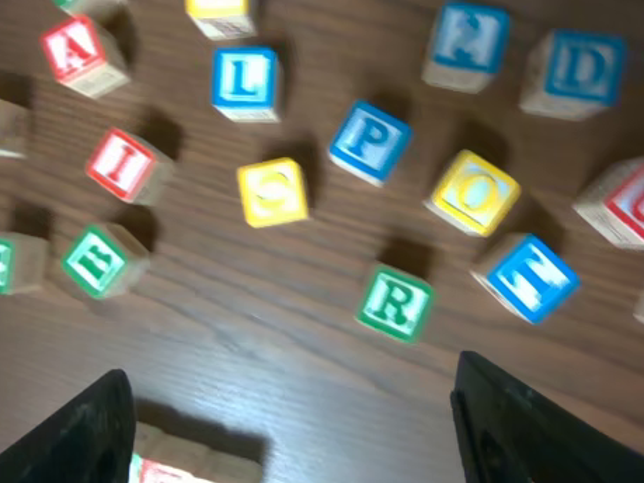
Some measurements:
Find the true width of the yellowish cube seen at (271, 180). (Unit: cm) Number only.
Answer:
3.3
